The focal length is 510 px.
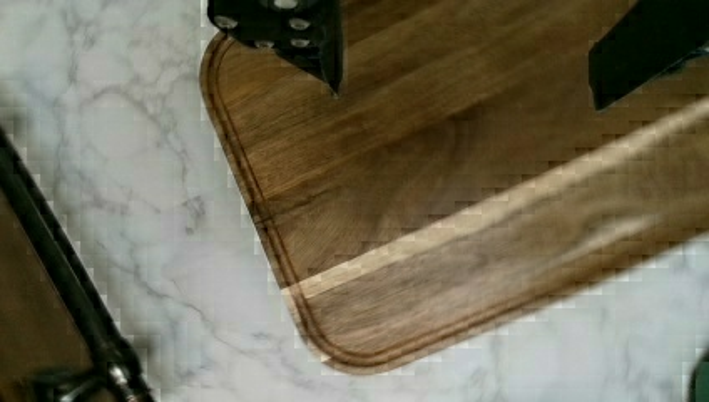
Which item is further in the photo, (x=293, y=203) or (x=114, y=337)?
(x=293, y=203)

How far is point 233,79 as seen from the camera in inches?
16.97

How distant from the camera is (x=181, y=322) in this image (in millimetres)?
428

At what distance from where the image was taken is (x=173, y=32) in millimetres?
452

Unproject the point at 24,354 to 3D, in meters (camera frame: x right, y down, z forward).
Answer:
(-0.229, 0.107, 0.349)

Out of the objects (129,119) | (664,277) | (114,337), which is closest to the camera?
(114,337)

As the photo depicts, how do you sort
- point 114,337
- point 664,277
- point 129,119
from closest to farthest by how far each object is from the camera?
point 114,337 → point 664,277 → point 129,119

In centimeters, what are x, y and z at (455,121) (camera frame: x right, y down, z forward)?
(7.4, -5.9, 41.0)

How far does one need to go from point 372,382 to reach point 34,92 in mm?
385

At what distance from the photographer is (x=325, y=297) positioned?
405 millimetres

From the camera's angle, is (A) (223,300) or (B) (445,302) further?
(A) (223,300)

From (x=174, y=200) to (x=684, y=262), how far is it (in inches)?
16.11

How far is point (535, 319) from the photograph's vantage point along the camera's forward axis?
0.398 meters

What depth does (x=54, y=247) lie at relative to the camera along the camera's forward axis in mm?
359

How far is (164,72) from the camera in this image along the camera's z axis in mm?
450

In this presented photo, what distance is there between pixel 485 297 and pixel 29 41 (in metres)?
0.455

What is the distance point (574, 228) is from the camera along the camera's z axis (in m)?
0.395

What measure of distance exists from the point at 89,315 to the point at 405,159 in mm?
253

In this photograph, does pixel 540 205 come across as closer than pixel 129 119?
Yes

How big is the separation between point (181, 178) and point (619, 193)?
1.159 ft

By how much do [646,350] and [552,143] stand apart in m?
0.171

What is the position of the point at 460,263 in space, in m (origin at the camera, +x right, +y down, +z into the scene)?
(0.076, 0.053, 0.399)

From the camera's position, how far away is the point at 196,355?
42.4cm
